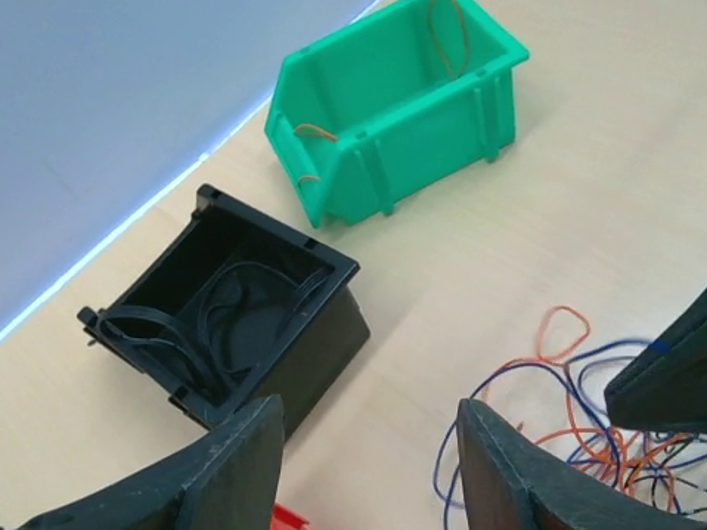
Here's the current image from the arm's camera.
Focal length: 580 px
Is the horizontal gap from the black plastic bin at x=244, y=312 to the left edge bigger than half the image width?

No.

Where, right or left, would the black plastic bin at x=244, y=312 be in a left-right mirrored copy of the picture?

Right.

